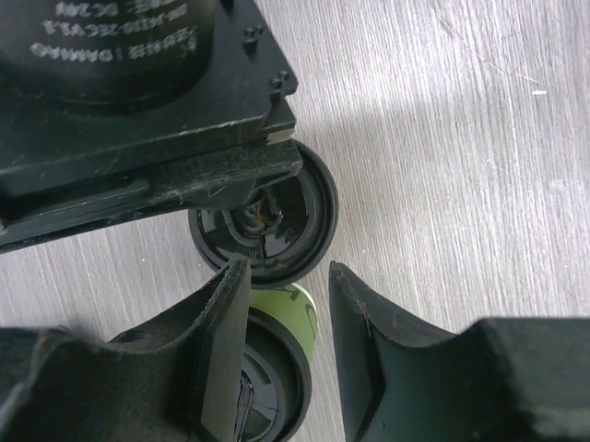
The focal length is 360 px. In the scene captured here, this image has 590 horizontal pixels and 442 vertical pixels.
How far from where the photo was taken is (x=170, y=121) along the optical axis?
9.1 centimetres

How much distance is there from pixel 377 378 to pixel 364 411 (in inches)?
0.67

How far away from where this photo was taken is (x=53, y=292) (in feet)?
1.206

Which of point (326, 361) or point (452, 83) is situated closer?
point (452, 83)

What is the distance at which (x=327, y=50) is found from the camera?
275 millimetres

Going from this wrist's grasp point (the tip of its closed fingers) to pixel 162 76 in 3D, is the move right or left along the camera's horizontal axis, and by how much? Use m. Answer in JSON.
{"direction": "left", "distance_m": 0.028}

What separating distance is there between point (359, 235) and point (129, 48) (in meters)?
0.234

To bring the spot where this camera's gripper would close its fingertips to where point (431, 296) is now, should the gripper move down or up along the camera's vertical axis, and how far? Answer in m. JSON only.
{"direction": "down", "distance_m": 0.039}

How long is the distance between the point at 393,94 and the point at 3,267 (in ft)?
1.389

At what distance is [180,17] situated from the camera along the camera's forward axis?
76mm

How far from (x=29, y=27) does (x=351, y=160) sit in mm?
234

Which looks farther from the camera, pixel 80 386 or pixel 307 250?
pixel 307 250

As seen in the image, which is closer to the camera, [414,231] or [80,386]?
[80,386]

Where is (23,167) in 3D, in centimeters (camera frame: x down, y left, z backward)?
(-1.2, 6.0, -7.9)

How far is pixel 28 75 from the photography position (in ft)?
0.252

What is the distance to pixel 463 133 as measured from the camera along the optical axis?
0.260 m

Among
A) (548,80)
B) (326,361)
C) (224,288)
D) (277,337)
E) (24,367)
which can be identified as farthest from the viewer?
(326,361)

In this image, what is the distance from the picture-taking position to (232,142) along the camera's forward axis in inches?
4.12

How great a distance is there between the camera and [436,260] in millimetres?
276

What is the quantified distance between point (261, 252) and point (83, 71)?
0.135 m

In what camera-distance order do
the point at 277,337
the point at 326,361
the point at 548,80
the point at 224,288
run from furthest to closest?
the point at 326,361 > the point at 548,80 > the point at 277,337 > the point at 224,288

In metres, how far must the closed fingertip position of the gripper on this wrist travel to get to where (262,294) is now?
0.093

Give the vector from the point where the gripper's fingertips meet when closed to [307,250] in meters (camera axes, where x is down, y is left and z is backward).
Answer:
(-0.004, -0.010, -0.047)

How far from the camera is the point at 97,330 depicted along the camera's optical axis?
1.183 ft

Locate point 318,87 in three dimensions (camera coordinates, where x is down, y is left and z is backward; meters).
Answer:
(-0.105, -0.018, -0.280)

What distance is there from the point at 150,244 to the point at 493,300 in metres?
0.292

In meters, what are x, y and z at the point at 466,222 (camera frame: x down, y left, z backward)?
(0.000, -0.126, -0.267)
